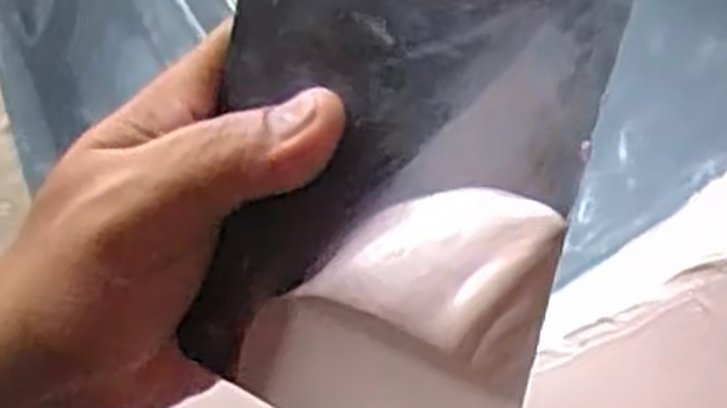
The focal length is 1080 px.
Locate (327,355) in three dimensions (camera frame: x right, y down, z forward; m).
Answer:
(-0.009, 0.039, 0.279)

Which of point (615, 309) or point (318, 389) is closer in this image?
point (318, 389)

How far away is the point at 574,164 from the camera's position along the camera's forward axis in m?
0.246

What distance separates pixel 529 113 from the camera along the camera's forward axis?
250mm

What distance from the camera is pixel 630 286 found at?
347mm

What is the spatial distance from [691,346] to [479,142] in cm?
11.4

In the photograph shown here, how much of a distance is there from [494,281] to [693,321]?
10.5 cm

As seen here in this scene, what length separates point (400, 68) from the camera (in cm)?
26.2

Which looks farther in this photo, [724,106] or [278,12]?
[724,106]

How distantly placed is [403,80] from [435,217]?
0.112 ft

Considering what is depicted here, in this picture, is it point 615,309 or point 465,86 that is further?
point 615,309

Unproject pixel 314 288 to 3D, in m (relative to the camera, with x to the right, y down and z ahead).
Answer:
(-0.012, 0.021, 0.276)

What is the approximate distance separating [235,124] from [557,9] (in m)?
0.083

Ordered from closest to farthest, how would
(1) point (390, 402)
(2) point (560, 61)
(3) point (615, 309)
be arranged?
(2) point (560, 61)
(1) point (390, 402)
(3) point (615, 309)

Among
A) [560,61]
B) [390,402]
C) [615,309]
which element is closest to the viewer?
[560,61]

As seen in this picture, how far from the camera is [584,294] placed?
0.359 metres

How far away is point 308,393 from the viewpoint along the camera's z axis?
0.927 ft

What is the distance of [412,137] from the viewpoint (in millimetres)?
264

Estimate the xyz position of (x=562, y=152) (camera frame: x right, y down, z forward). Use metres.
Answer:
(0.046, -0.012, 0.246)

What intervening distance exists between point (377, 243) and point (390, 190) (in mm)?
14

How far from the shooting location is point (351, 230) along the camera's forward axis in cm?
27.0

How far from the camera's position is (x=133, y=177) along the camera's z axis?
269 mm

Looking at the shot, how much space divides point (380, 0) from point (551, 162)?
2.31 inches
